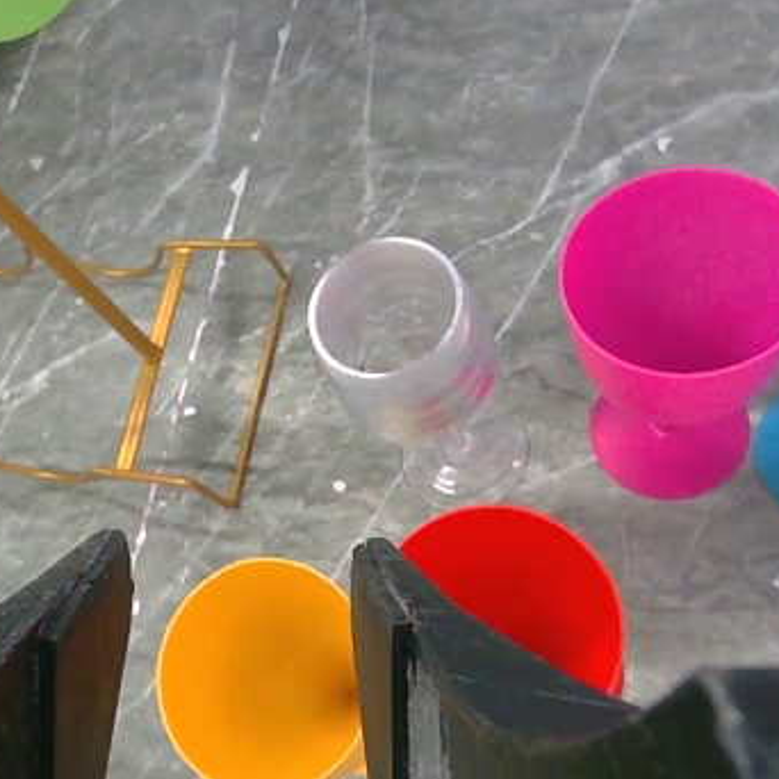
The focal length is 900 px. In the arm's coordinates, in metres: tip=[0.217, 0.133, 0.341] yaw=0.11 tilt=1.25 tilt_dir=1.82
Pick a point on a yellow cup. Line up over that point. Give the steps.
Yellow cup: at (253, 666)
Where the gripper would land: (518, 693)
Error right in the image ≈ -0.091 m
Error up in the image ≈ 0.005 m
Image right, in the arm's axes = (cos(yaw), sin(yaw)) = (cos(0.11), sin(0.11)) = (0.994, 0.110)
Image up, in the arm's axes = (-sin(yaw), cos(yaw)) = (-0.110, 0.994)
Move = error right × image right + error up × image up = -0.091 × (0.994, 0.110) + 0.005 × (-0.110, 0.994) = (-0.091, -0.005) m
Target = tip + move = (0.217, 0.133) + (-0.091, -0.005) = (0.126, 0.128) m
Distance to move = √((-0.091)² + (-0.005)²) = 0.091 m
Already lined up (within 0.02 m)? 0.091 ≥ 0.02, so no
